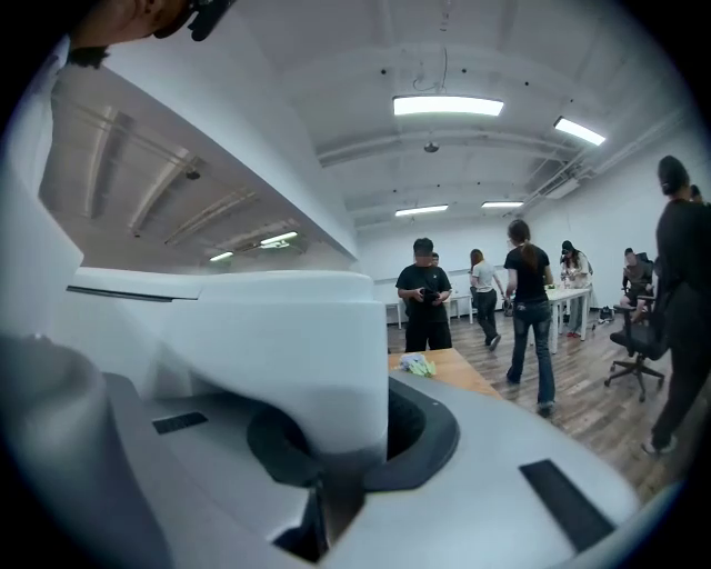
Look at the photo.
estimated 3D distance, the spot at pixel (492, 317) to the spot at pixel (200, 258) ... 837cm
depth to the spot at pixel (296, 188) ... 174cm
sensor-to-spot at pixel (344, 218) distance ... 386cm
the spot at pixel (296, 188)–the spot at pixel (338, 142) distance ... 138cm
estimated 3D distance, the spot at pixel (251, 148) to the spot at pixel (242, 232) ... 440cm
